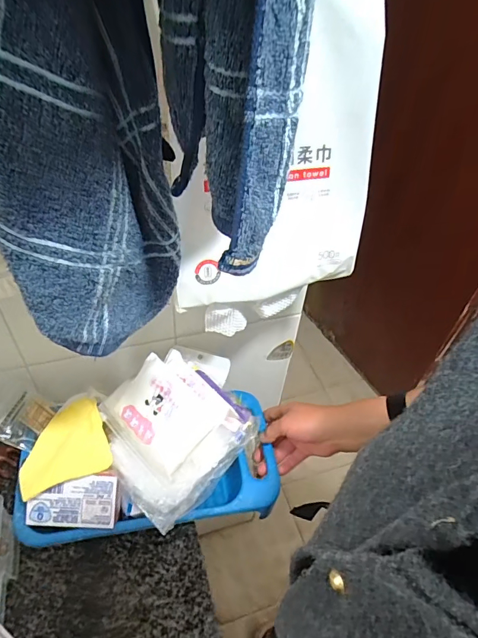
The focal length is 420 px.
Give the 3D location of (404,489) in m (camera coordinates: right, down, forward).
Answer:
(0.095, 0.097, 0.241)

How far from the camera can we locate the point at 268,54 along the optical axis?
0.597 feet

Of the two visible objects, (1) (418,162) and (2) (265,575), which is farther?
(2) (265,575)

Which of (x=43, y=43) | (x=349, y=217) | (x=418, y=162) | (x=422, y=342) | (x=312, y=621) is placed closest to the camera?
(x=43, y=43)

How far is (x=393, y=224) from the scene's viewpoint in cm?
107.8

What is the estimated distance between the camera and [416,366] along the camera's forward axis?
1424 millimetres

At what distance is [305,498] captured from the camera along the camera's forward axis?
1221 mm

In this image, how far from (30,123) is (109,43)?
0.063 metres

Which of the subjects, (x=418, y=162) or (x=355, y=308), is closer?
(x=418, y=162)

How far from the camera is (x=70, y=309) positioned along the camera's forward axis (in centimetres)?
28.9

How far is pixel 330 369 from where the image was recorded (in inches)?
67.00

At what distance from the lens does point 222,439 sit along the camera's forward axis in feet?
1.716

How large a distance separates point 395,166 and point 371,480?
779mm

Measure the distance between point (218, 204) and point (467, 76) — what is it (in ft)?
2.123

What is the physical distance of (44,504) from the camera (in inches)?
18.67

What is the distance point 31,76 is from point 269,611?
1.289 m

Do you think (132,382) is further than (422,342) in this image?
No

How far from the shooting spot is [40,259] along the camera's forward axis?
0.261 meters

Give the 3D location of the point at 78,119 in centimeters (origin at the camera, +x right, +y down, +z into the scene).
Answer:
(-8.3, -10.3, 21.9)

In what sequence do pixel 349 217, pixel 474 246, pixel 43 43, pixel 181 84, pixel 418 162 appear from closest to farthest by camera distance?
pixel 43 43 → pixel 181 84 → pixel 349 217 → pixel 418 162 → pixel 474 246

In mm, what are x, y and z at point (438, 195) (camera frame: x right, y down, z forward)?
(459, -283, 979)

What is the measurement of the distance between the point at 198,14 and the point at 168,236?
0.470 ft

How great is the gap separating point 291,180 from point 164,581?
47.5 centimetres
